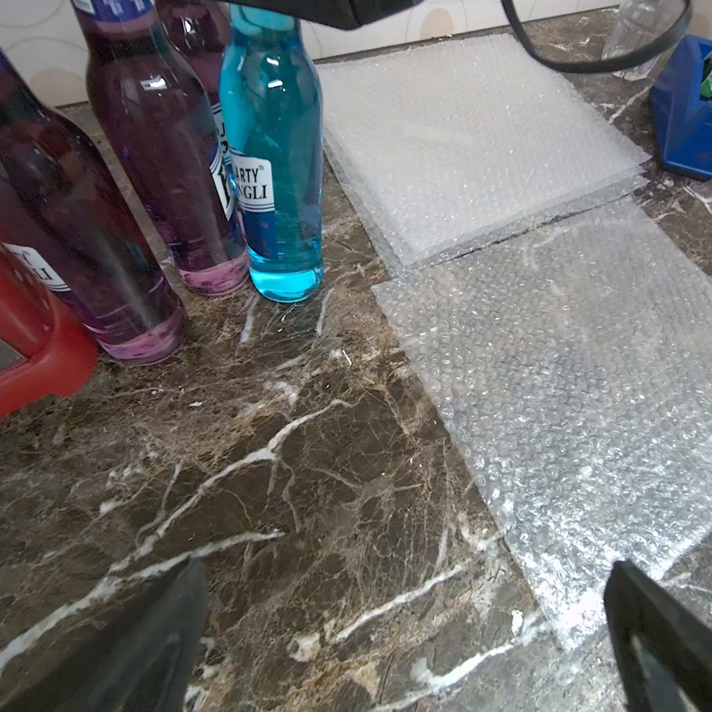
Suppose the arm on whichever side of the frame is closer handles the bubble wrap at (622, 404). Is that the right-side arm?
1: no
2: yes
2
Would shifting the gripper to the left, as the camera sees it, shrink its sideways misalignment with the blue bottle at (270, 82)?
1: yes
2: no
1
